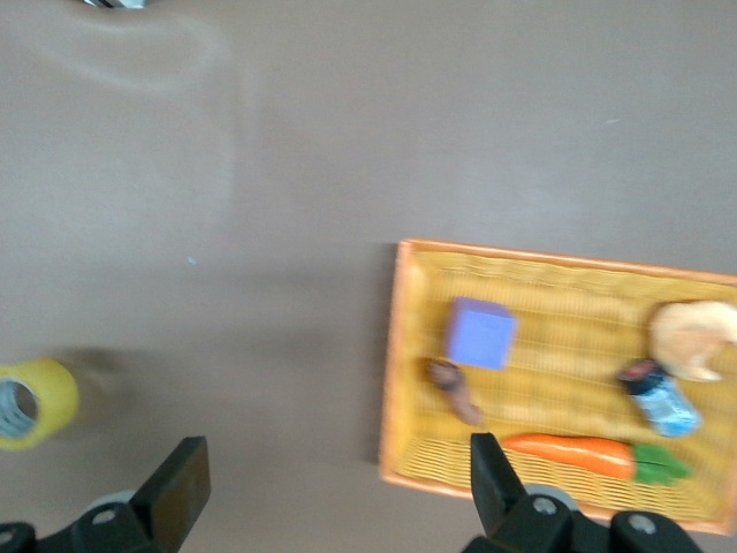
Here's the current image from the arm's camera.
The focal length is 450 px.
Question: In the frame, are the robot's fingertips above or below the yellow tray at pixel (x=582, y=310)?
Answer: The robot's fingertips appear below the yellow tray at pixel (x=582, y=310) in the frame.

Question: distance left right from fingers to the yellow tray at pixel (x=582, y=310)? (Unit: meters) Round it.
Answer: That's 0.26 meters right.

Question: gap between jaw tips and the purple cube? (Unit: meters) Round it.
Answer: About 0.34 meters straight-line.

